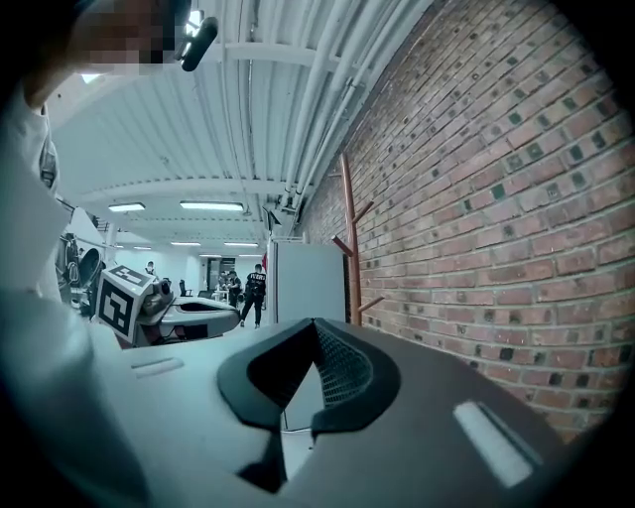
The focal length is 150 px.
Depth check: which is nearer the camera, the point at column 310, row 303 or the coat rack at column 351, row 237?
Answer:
coat rack at column 351, row 237
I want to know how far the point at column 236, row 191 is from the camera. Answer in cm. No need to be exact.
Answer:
230
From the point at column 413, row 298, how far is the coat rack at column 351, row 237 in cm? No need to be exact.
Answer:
41
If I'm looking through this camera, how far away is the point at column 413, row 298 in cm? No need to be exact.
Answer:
57
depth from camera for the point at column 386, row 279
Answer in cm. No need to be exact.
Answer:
75
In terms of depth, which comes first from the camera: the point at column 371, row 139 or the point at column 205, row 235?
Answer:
point at column 371, row 139
